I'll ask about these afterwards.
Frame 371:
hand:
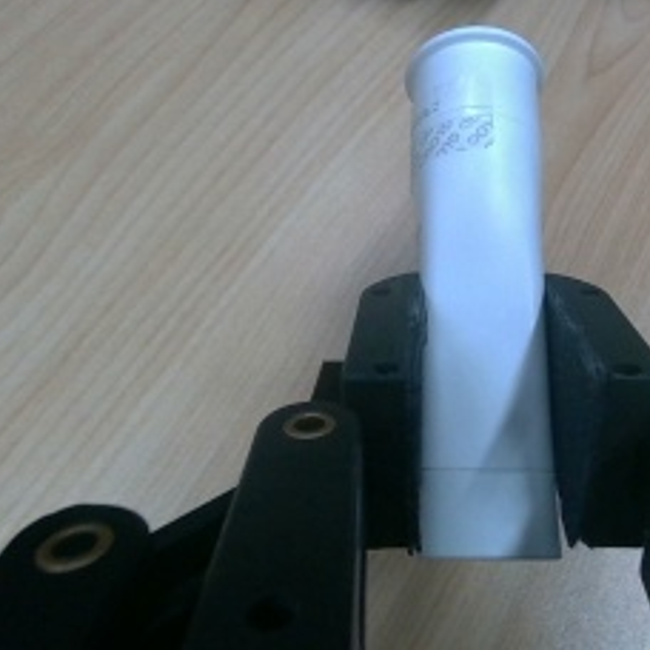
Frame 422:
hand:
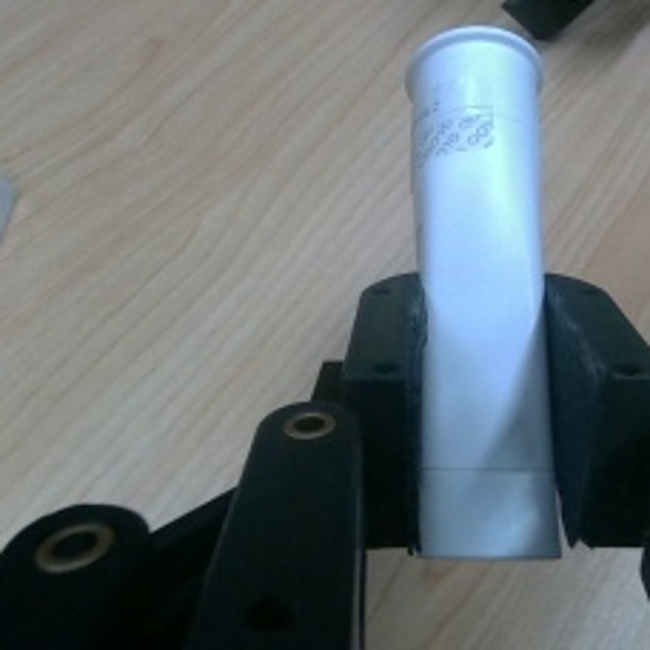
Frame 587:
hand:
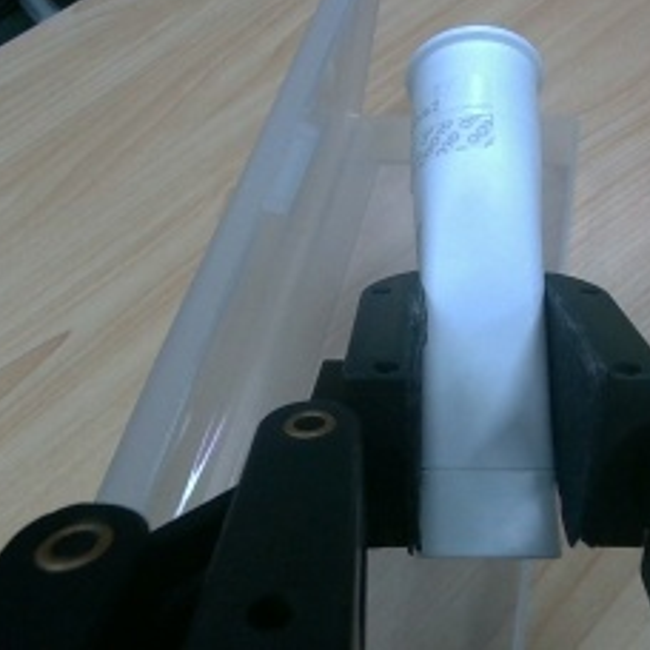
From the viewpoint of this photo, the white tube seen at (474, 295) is ten centimetres away.
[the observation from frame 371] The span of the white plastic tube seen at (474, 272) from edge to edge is two centimetres.
